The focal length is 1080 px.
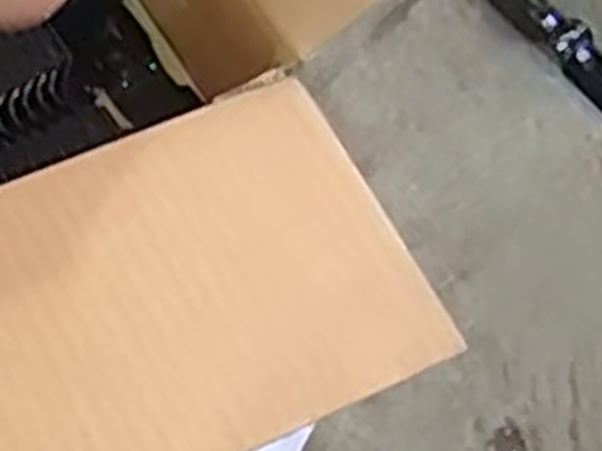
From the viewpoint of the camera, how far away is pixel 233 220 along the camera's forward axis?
411 millimetres

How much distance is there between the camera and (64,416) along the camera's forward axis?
36.6 centimetres

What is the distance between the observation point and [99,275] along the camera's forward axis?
39.0 cm

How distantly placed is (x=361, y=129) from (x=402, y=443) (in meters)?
0.232

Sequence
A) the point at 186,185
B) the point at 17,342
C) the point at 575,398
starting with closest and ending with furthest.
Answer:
the point at 17,342 < the point at 186,185 < the point at 575,398

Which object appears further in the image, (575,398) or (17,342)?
(575,398)

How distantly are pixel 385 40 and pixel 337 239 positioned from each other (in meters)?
0.431

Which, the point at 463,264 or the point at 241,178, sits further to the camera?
the point at 463,264

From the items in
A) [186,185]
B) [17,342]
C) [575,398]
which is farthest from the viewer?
[575,398]

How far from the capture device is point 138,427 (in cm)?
37.0

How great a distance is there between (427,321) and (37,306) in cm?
14.4

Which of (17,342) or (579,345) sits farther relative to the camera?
(579,345)

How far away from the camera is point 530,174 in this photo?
0.783 m

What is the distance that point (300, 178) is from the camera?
0.422m

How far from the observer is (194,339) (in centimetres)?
38.8

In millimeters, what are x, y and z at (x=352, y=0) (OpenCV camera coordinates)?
(20, -92, 465)

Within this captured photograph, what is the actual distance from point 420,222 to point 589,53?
19.2 centimetres

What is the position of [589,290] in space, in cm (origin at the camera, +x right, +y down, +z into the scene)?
(18.9, 4.5, 74.9)

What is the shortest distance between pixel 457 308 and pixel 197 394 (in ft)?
1.209

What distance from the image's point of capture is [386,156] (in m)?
0.777

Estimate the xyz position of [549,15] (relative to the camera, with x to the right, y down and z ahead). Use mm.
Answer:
(179, -152, 844)

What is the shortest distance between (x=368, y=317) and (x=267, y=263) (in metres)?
0.043

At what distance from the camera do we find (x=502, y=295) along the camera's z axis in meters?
0.733
